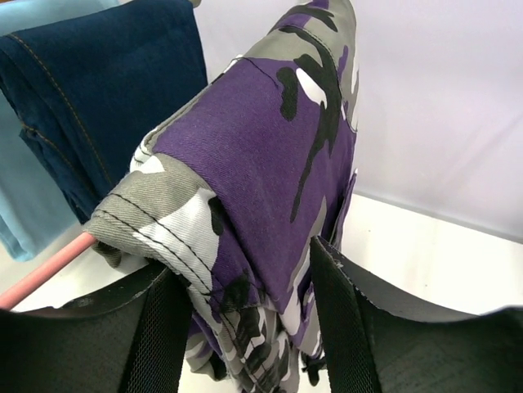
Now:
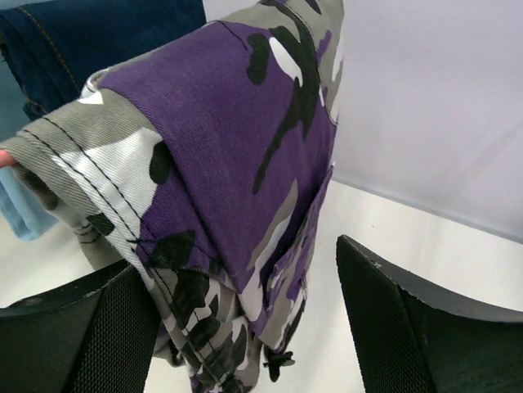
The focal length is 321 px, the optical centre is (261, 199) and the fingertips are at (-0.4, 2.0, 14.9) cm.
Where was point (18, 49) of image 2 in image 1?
[11, 76]
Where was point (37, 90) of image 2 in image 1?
[33, 115]
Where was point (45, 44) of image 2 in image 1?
[38, 69]
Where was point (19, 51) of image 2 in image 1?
[12, 77]
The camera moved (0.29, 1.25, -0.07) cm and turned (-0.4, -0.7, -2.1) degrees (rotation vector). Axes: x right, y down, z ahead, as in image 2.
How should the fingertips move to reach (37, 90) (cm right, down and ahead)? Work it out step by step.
Same point in image 1: (33, 115)
Lens distortion: small
Without the rotation = (33, 115) rotated by (0.4, 0.7, 2.1) degrees = (42, 105)
Parallax in y = 105 − 90 = 15 px
Pixels from centre = 105 − 199 = -94 px
Depth = (focal length × move down − pixels from centre × move ahead) ÷ parallax = (321 × 1.25 − (-94) × (-0.07)) ÷ 15 = (401.25 − 6.58) ÷ 15 = 394.67 ÷ 15 = 26.3 cm
Right of the camera ≈ -18.6 cm
Down from the camera ≈ -9.0 cm
Offset = (right, down, depth) − fingertips = (-18.6, -9.0, 26.3) − (-0.4, 2.0, 14.9) = (-18.2, -11.0, 11.4) cm
Is that point where the fingertips would close? no
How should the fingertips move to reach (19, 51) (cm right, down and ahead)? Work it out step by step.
Same point in image 1: (12, 77)
Lens distortion: small
Without the rotation = (12, 77) rotated by (0.4, 0.7, 2.1) degrees = (22, 67)
Parallax in y = 67 − 51 = 16 px
Pixels from centre = 67 − 199 = -132 px
Depth = (focal length × move down − pixels from centre × move ahead) ÷ parallax = (321 × 1.25 − (-132) × (-0.07)) ÷ 16 = (401.25 − 9.24) ÷ 16 = 392.01 ÷ 16 = 24.5 cm
Right of the camera ≈ -18.7 cm
Down from the camera ≈ -11.4 cm
Offset = (right, down, depth) − fingertips = (-18.7, -11.4, 24.5) − (-0.4, 2.0, 14.9) = (-18.3, -13.4, 9.6) cm
Is that point where the fingertips would close? no
